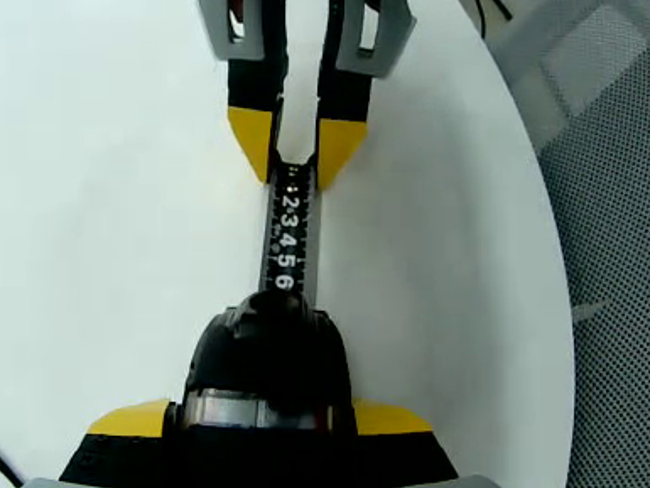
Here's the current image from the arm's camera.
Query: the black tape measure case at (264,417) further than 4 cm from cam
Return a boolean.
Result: true
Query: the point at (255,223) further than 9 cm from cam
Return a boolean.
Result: true
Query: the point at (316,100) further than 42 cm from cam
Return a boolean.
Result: false
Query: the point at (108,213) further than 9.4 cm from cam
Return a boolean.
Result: true
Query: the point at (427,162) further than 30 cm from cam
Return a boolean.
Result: false
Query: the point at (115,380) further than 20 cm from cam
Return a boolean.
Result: false
